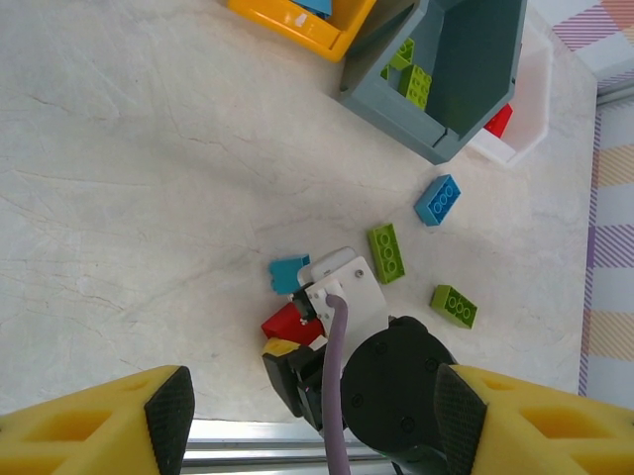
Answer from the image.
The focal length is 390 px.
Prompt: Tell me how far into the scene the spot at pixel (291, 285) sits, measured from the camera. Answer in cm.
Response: The camera is 35.3 cm from the spot at pixel (291, 285).

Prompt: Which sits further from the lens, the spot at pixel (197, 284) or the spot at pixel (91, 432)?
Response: The spot at pixel (197, 284) sits farther back.

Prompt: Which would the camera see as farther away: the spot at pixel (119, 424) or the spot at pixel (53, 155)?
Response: The spot at pixel (53, 155) is farther.

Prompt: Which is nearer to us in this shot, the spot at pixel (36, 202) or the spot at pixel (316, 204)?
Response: The spot at pixel (36, 202) sits closer.

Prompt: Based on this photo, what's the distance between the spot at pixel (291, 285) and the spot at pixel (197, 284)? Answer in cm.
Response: roughly 8.2 cm

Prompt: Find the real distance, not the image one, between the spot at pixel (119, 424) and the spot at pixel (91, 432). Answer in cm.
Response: approx 1.1 cm

